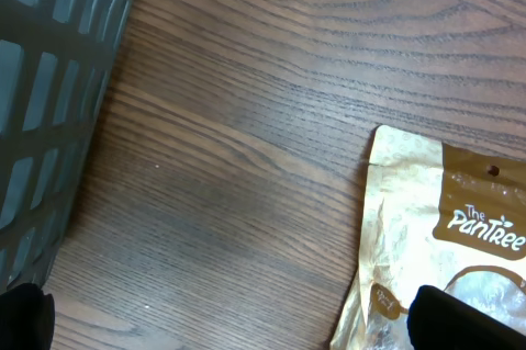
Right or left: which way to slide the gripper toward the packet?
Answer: Right.
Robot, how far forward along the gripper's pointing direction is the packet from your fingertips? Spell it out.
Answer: One hundred nineteen millimetres.
